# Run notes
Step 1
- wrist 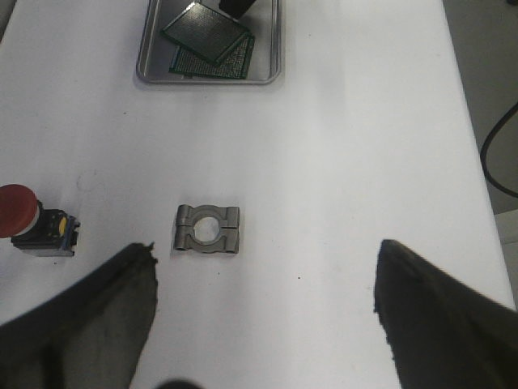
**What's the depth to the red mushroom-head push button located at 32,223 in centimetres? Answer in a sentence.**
The red mushroom-head push button located at 32,223 lies at roughly 28.2 cm from the camera.

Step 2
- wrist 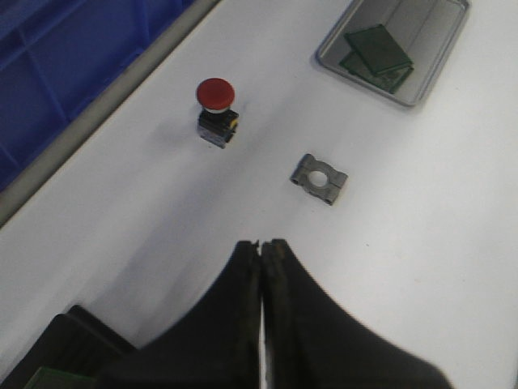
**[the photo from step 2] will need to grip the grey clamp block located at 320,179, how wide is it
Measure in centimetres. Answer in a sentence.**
Width-wise, the grey clamp block located at 320,179 comes in at 5.3 cm.

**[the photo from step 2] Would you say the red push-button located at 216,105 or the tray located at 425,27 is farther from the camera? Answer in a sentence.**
Measured from the camera, the farther of the red push-button located at 216,105 and the tray located at 425,27 is the tray.

